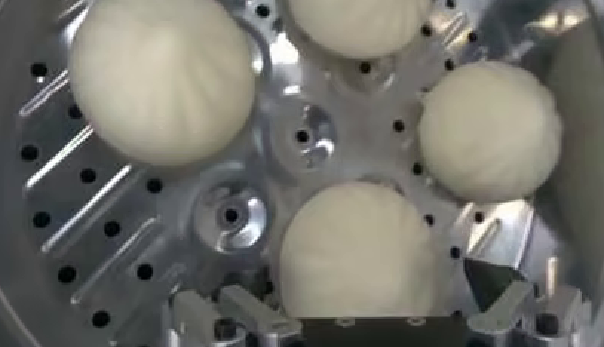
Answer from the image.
Query: Which of these is closer to the viewer: the surface at <192, 156> or the surface at <260, 187>?
(1) the surface at <192, 156>
(2) the surface at <260, 187>
Result: 1
Query: how far away is the surface at <70, 343> from the camera in this shot
(1) 0.209 metres
(2) 0.454 metres
(3) 0.989 metres
Result: 1
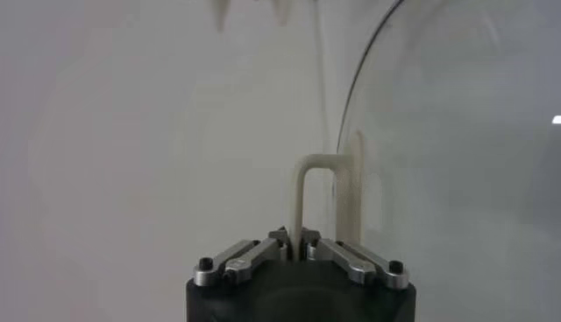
Query: Which of these is closer to the viewer: the surface at <403, 41> or the surface at <524, 162>?
(1) the surface at <524, 162>
(2) the surface at <403, 41>
Result: 1
Query: how far away is the surface at <529, 187> from the camera in this shot
(1) 0.189 metres
(2) 0.291 metres
(3) 0.079 metres
(4) 0.122 metres
Result: 1
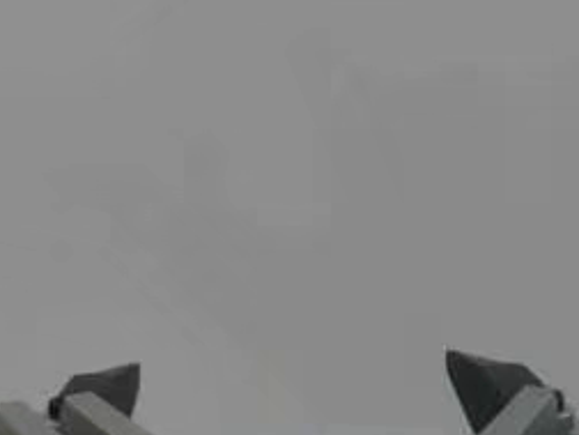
Query: Which of these is closer to the viewer: the surface at <426, 408> or the surface at <150, 67>?
(1) the surface at <150, 67>
(2) the surface at <426, 408>
Result: 2
Query: how far away is the surface at <368, 77> from the camera in this shot
(1) 0.595 metres
(2) 1.215 metres
Result: 1
